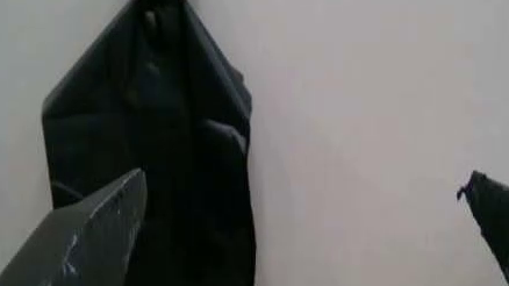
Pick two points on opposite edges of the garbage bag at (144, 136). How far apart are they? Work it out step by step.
Actual size ≈ 25.3 cm
Edges: (45, 140), (248, 133)
Size in pixels = √((248 - 45)² + (140 - 133)²) = 203 px
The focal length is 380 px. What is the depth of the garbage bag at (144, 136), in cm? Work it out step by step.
Distance = focal length × actual size / size in pixels = 380 × 25.3 / 203 = 47.4 cm
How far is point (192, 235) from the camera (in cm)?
55.0
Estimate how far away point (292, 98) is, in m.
0.519
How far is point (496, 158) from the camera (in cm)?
52.6
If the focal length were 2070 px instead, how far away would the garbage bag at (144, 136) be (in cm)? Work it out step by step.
Distance = focal length × actual size / size in pixels = 2070 × 25.3 / 203 = 258.0 cm
